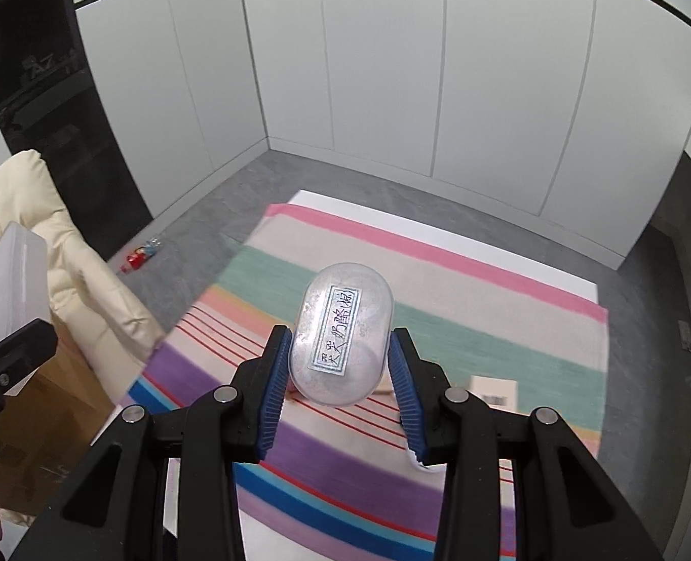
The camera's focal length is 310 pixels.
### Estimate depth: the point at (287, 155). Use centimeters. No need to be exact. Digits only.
149

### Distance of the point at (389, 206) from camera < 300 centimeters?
yes

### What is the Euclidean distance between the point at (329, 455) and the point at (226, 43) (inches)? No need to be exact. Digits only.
58

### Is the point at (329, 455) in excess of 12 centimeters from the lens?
yes

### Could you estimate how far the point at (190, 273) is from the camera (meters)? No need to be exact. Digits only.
1.04

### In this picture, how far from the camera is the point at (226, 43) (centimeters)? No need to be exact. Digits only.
99

